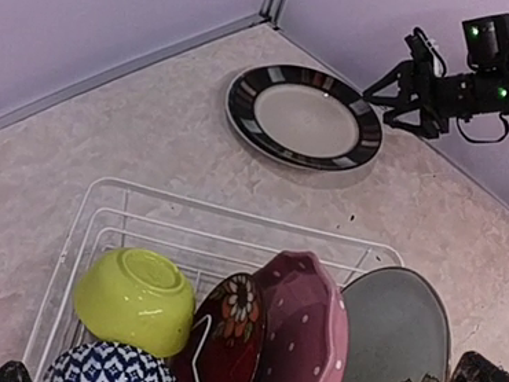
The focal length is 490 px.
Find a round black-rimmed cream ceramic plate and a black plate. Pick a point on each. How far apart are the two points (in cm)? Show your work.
Round black-rimmed cream ceramic plate: at (299, 114), depth ≈ 70.9 cm
Black plate: at (256, 80), depth ≈ 72.5 cm
Difference in the image plane ≈ 8.1 cm
Depth difference = 72.5 - 70.9 = 1.6 cm
Distance = √(difference in the image plane² + depth difference²) = √(8.1² + 1.6²) = 8.3 cm
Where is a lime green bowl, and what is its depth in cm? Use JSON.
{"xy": [134, 298], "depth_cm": 36.5}
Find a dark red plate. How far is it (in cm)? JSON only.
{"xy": [216, 367], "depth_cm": 36.1}
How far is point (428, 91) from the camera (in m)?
0.60
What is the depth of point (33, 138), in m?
0.59
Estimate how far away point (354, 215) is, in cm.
63.0
